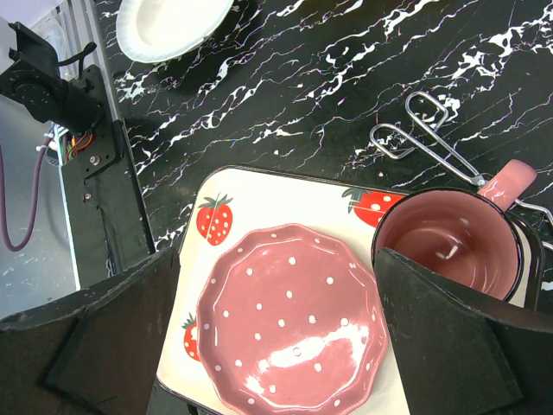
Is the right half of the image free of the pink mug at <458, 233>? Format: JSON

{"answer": "no"}

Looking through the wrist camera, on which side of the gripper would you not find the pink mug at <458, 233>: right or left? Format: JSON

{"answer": "left"}

